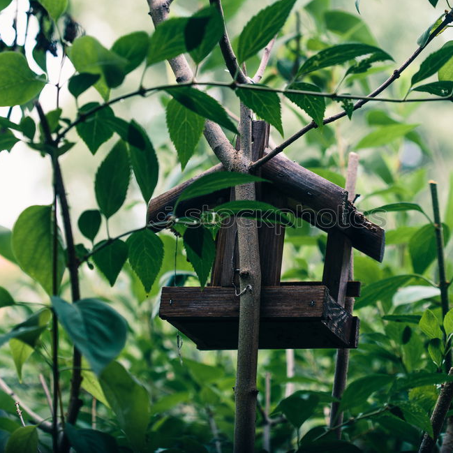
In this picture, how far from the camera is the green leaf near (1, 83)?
74.7 centimeters.
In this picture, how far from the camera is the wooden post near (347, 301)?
107.6 centimeters.
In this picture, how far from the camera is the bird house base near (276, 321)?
96.0 centimeters.
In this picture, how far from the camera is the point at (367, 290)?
108.6 centimeters.
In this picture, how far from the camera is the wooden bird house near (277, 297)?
95.3 centimeters.
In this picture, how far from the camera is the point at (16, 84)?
75.4 centimeters.
